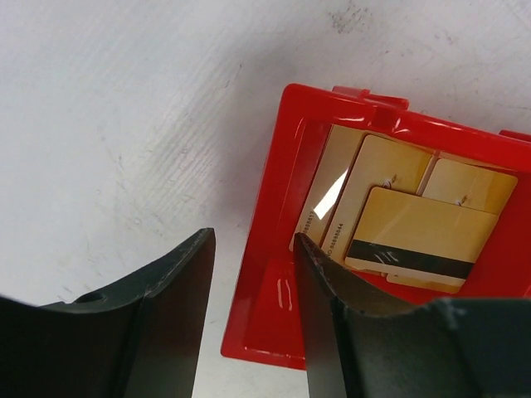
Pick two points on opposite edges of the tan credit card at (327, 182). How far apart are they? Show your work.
Physical size ≈ 1.7 cm
Edge pixels: (315, 177), (341, 188)
Size in the image = √((341 - 315)² + (188 - 177)²) = 28 px
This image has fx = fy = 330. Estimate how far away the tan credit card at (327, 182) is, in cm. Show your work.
Distance from the camera = focal length · physical size / size in the image = 330 · 1.7 / 28 = 20.0 cm
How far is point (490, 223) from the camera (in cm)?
19.9
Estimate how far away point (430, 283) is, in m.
0.214
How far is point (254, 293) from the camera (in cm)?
13.3
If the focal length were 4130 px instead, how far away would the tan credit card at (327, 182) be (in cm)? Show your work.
Distance from the camera = focal length · physical size / size in the image = 4130 · 1.7 / 28 = 250.8 cm
